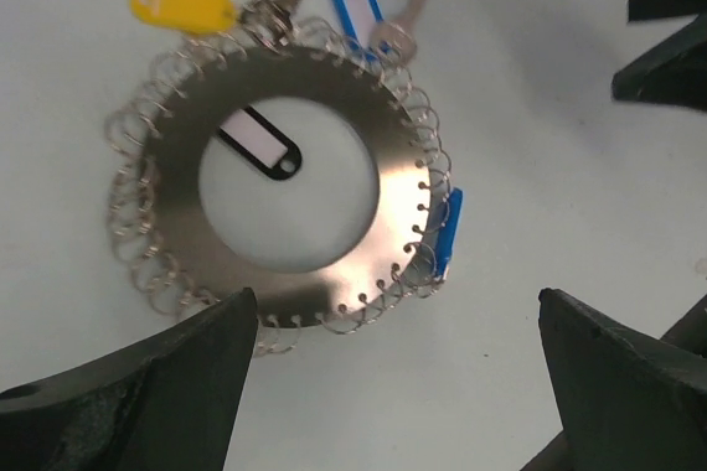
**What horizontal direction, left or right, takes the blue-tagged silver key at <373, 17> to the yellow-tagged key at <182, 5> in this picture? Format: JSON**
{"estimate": "left"}

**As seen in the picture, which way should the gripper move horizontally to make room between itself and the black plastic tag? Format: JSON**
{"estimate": "right"}

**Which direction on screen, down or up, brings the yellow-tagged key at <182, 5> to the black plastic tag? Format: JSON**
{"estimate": "down"}

